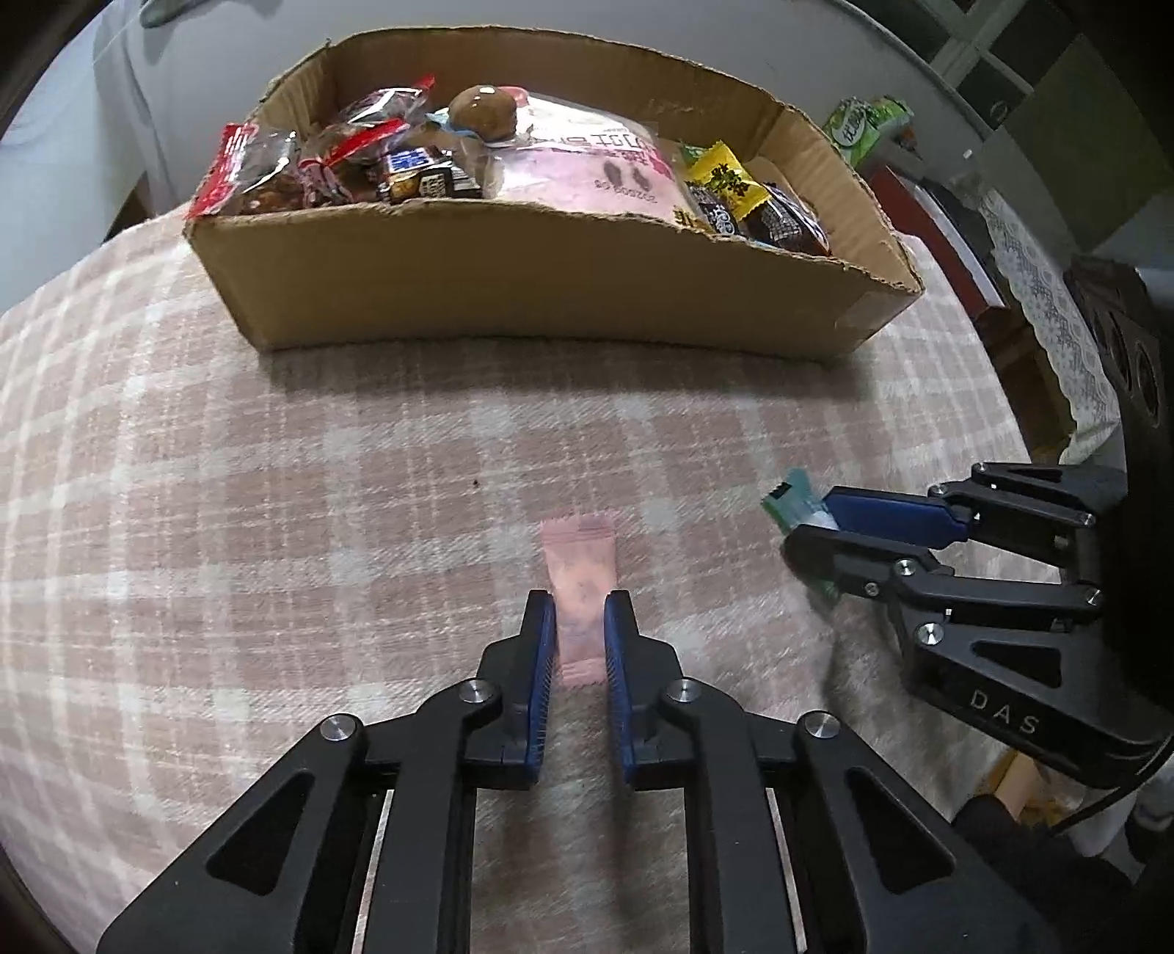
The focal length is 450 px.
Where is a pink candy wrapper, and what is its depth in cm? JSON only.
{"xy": [580, 573], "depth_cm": 13.2}
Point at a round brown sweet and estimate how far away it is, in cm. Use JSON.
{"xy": [483, 112], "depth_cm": 11.6}
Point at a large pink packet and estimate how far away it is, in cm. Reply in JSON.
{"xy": [595, 177], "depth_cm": 13.4}
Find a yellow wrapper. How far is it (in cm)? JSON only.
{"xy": [723, 177], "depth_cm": 17.8}
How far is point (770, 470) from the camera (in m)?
0.16
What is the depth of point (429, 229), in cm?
9.0
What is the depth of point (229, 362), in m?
0.12
